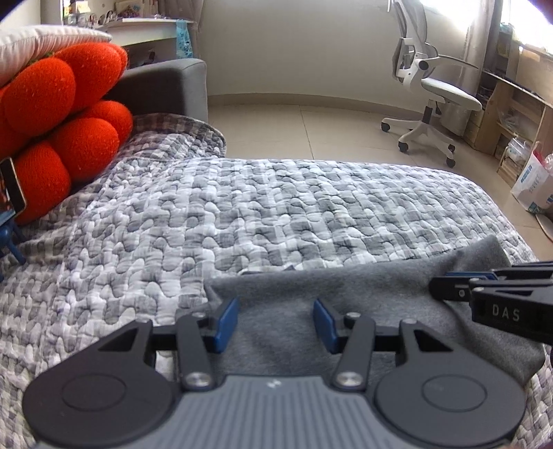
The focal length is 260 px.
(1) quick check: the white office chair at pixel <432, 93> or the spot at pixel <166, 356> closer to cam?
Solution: The spot at pixel <166, 356>.
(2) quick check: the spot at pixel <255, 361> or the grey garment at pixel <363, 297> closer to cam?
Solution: The spot at pixel <255, 361>.
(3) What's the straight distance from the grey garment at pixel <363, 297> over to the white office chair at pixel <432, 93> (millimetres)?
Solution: 1459 mm.
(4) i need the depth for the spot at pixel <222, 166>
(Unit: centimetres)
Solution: 35.0 cm.
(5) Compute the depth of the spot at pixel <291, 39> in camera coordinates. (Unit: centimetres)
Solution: 147.1 cm.
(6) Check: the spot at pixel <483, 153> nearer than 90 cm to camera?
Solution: No.
